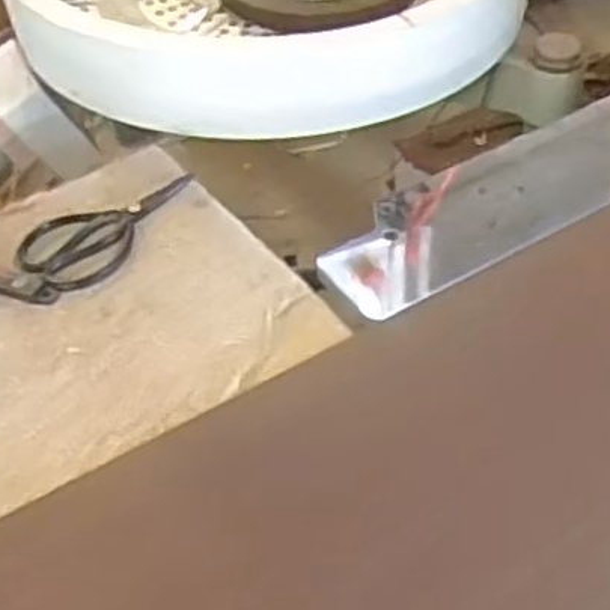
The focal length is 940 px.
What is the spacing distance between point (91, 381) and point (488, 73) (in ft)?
2.195

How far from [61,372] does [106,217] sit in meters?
0.198

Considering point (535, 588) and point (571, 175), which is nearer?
point (535, 588)

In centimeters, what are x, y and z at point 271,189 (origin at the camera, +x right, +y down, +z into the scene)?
(-7.5, -28.9, 250.1)

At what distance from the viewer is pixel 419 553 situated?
656 mm

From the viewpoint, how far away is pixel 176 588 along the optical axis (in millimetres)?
658

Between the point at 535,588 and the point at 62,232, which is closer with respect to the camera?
the point at 535,588

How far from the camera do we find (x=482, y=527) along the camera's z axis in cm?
65.9

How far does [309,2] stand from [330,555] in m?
0.821

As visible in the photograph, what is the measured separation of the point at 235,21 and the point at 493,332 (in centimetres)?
62.1

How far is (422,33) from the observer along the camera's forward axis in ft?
3.578

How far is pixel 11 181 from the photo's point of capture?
2.427 m

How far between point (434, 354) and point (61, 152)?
66.3 centimetres

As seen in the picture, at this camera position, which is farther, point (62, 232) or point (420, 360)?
point (62, 232)

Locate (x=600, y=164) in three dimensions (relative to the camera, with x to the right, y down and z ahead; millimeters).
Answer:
(393, -186, 1236)

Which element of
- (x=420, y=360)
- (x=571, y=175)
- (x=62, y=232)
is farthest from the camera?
(x=571, y=175)

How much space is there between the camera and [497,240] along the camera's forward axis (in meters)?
0.907

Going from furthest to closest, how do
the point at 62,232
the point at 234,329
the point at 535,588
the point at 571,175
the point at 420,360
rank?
the point at 571,175 > the point at 62,232 > the point at 234,329 > the point at 420,360 > the point at 535,588

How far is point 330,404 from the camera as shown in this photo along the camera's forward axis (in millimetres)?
749

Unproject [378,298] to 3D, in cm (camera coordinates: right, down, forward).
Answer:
(11.2, -0.7, 139.7)

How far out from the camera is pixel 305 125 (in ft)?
3.796

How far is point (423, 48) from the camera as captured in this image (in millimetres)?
1099

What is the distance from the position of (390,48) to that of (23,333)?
1.686 ft
